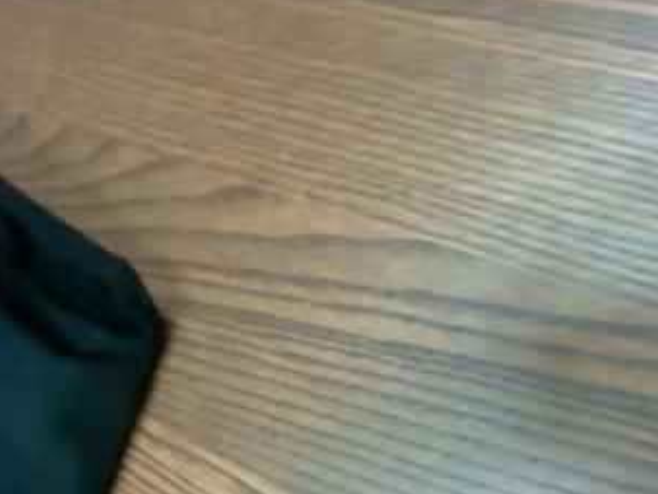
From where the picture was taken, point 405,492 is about 272 millimeters away.
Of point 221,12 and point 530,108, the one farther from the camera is point 221,12.
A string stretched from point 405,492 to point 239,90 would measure 180 millimeters.
